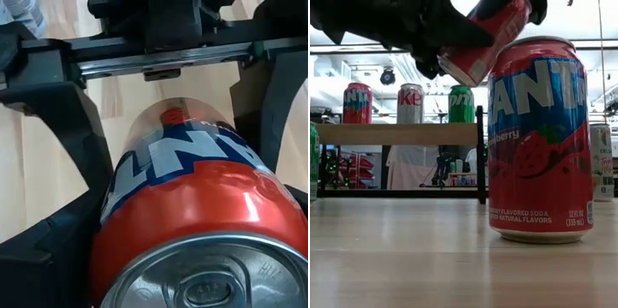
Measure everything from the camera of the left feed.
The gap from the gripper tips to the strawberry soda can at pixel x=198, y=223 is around 5.5 centimetres.
